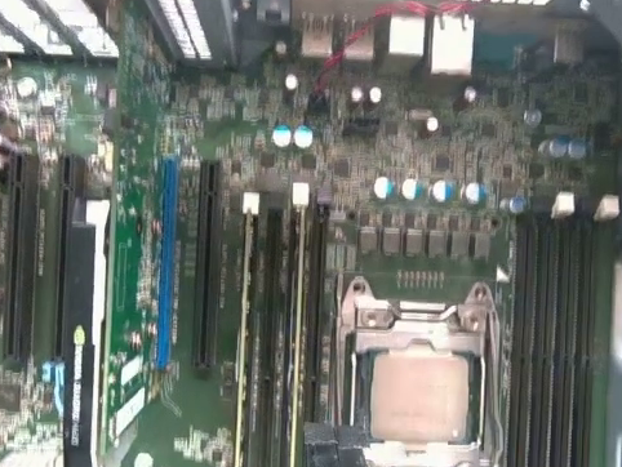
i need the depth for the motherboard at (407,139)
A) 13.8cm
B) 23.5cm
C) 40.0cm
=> B
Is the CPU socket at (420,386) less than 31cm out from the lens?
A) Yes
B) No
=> A
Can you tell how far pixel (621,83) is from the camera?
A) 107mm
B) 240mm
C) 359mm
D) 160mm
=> B
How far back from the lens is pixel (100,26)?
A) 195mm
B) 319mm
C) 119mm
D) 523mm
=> A
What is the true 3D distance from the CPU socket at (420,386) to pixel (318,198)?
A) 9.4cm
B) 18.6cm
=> A
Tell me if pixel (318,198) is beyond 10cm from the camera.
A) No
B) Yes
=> B
